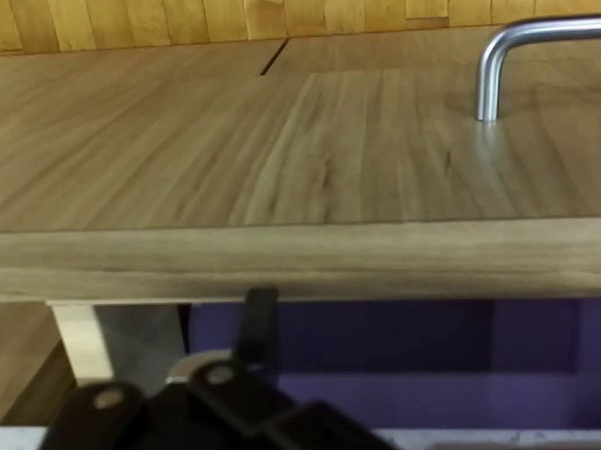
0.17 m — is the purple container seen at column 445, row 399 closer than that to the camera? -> nope
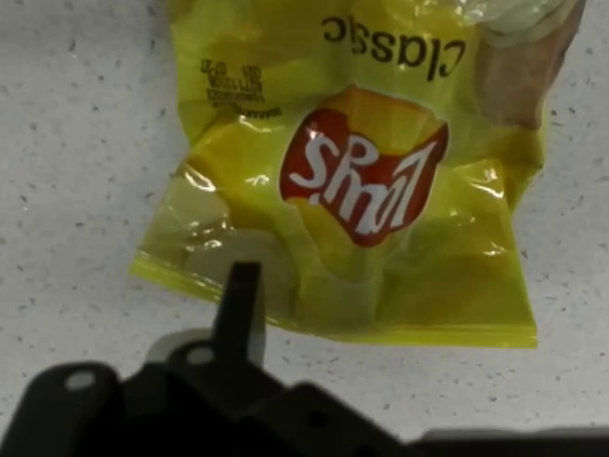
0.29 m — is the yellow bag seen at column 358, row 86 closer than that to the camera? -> yep
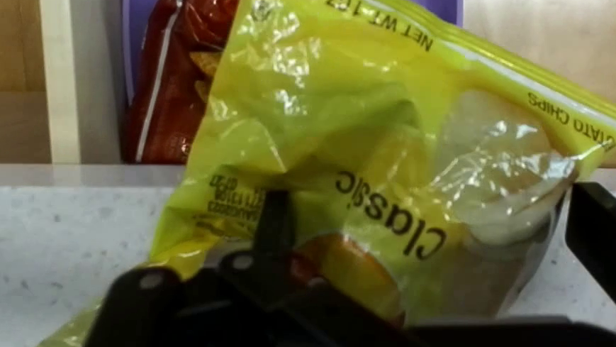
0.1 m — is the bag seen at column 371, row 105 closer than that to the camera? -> nope
